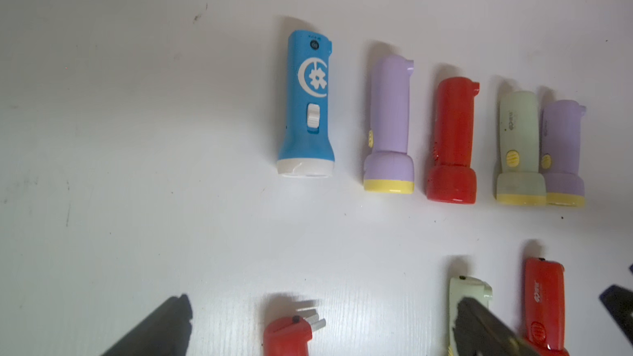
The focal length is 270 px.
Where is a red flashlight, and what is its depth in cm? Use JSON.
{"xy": [452, 177], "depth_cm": 26.5}
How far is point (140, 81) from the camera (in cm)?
21.4
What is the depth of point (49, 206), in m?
0.193
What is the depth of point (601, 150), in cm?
39.6
